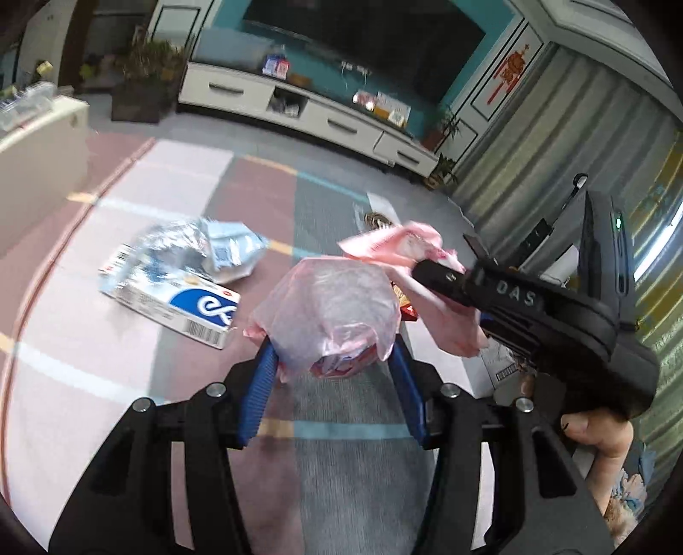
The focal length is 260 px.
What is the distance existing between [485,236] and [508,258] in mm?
520

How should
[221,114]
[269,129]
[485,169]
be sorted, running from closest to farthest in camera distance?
[221,114] < [269,129] < [485,169]

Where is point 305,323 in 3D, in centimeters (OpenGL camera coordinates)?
(-1.1, -2.0, -10.5)

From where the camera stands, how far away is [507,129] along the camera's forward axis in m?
1.846

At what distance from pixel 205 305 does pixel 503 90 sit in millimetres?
2895

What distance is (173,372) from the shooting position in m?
0.172

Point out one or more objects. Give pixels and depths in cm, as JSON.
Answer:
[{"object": "white TV cabinet", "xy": [299, 112], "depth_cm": 152.0}, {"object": "striped rug", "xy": [128, 384], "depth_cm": 14.5}, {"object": "pink plastic bag", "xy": [328, 316], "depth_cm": 10.4}]

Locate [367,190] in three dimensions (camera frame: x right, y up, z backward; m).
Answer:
(0.230, 0.545, -1.617)

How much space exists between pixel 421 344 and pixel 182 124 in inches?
67.03

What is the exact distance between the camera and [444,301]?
0.156 m

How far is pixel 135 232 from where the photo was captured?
22.7 cm

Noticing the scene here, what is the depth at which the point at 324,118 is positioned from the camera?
156.0cm

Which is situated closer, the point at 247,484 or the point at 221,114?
the point at 247,484

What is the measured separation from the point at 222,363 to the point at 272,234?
18.0 cm

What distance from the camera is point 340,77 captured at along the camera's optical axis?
153.7cm

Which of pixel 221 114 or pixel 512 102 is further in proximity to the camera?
pixel 512 102

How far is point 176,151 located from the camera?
34.5 cm

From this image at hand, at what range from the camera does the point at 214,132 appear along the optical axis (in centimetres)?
129.2
